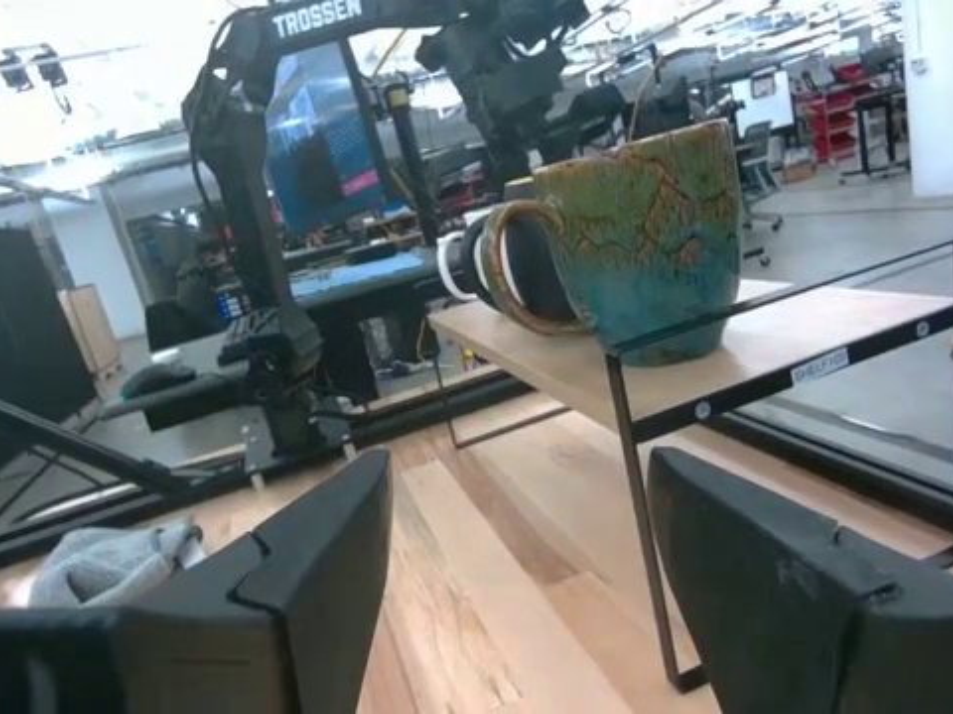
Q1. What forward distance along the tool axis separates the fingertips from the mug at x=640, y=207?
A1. 21.2 centimeters

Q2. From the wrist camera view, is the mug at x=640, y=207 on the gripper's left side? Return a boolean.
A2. False

